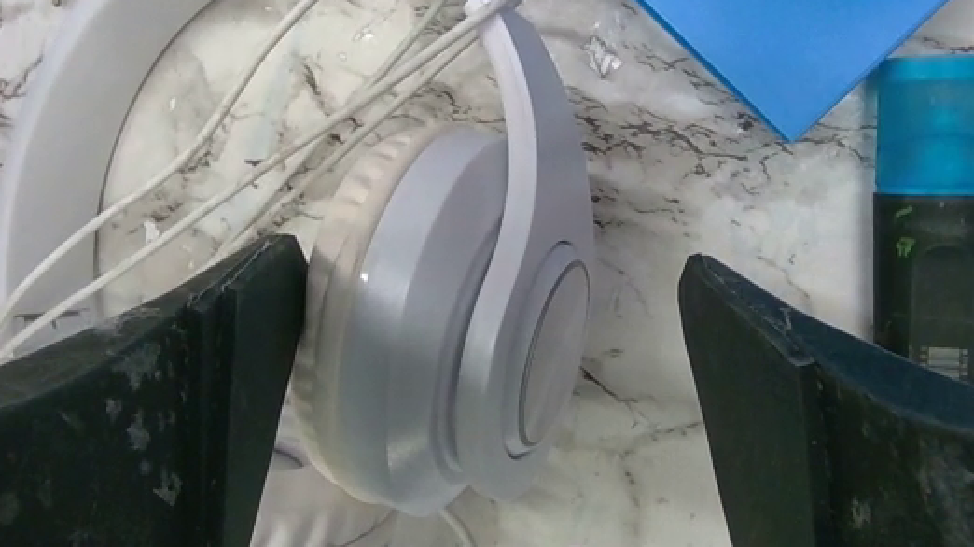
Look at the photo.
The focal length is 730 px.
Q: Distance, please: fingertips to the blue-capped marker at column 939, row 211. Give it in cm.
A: Around 10.5 cm, I'd say.
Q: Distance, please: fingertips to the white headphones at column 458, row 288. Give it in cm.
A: Around 1.3 cm, I'd say.
